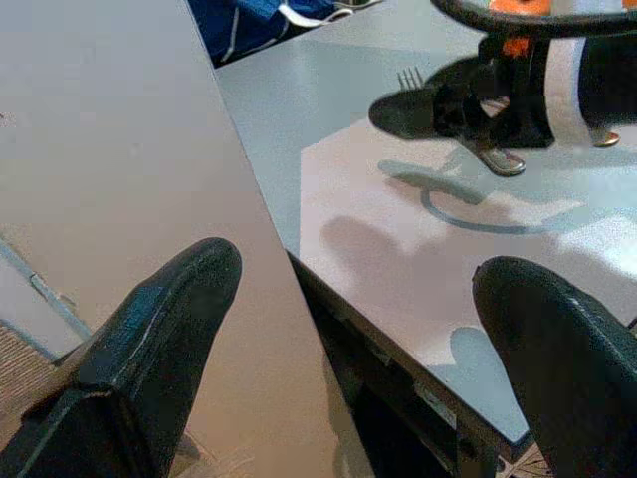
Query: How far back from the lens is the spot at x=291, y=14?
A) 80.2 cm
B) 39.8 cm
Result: A)
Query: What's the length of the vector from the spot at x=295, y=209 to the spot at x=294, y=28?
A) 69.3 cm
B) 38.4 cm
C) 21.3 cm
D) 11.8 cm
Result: A)
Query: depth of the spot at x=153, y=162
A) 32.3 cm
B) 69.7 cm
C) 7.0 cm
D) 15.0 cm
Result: D)
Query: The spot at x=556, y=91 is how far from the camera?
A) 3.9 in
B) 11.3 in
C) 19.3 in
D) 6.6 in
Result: D)
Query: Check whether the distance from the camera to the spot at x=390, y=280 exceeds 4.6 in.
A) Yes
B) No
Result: A)
